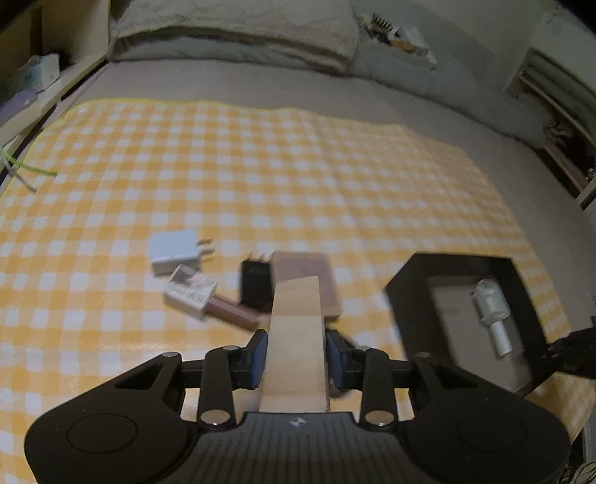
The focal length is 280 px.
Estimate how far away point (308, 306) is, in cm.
16.3
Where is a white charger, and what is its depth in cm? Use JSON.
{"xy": [170, 249], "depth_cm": 23.5}
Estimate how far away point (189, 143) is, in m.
0.363
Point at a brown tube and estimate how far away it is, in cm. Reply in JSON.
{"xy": [220, 306], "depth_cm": 23.0}
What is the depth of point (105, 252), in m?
0.231
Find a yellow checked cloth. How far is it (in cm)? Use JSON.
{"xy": [367, 195], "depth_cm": 40.4}
